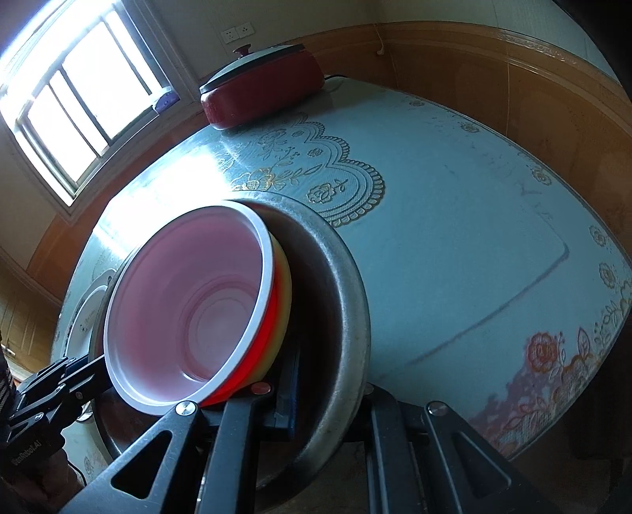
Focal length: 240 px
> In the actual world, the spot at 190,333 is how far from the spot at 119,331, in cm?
5
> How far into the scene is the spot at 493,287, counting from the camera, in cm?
13
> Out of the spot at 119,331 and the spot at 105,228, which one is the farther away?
spot at 105,228
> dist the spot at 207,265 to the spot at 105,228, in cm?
65
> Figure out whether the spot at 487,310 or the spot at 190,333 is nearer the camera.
spot at 487,310
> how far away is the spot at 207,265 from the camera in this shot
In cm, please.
15
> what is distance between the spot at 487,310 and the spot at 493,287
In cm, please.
2
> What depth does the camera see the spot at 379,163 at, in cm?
24
